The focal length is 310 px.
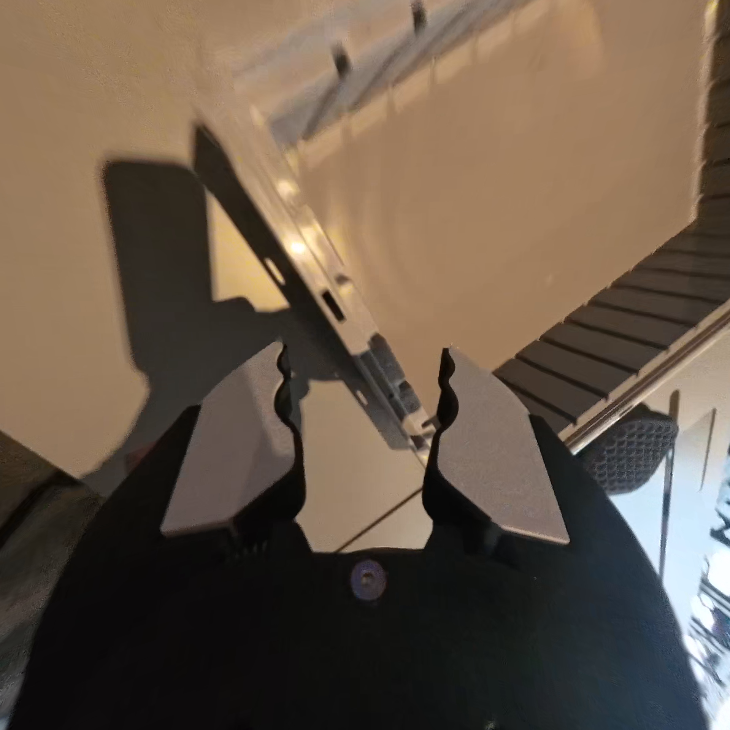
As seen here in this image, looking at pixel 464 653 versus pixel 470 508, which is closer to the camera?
pixel 464 653

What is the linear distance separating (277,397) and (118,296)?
15.3cm

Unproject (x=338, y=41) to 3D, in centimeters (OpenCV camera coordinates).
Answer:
(-0.9, -11.4, 10.8)

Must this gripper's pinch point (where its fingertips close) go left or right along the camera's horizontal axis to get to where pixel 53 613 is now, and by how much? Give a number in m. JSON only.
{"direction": "left", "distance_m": 0.049}

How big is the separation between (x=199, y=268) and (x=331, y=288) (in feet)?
0.350

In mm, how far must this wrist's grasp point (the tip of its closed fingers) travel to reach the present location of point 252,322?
106

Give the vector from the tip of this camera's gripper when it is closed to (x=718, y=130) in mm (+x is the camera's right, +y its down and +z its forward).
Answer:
(322, -206, 135)

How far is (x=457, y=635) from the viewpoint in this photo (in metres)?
0.045

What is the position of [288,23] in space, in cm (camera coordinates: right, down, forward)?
(-4.1, -18.1, 16.2)

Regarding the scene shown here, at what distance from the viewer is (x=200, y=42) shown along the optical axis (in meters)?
0.154

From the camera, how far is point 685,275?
0.929ft

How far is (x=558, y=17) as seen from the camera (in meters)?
0.208

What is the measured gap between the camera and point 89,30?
140mm

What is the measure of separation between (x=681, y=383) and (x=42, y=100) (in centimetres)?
70.3

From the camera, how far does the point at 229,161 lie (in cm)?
11.8

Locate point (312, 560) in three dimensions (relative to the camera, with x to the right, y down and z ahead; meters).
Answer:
(-0.009, 0.033, 0.052)

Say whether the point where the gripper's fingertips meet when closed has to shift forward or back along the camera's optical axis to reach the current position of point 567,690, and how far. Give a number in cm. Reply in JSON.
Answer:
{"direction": "back", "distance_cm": 10.4}

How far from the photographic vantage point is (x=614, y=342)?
26.4cm

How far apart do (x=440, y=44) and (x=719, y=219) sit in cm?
35.3

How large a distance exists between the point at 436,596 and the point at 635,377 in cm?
27.1

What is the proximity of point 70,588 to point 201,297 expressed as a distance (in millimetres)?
174

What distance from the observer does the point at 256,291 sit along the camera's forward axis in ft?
0.675

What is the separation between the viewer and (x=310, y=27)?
0.099m

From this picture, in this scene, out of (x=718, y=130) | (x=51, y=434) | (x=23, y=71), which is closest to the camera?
(x=23, y=71)

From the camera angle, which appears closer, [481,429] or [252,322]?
[481,429]

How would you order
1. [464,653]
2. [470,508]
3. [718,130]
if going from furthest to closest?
[718,130]
[470,508]
[464,653]

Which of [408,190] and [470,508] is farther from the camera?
[408,190]
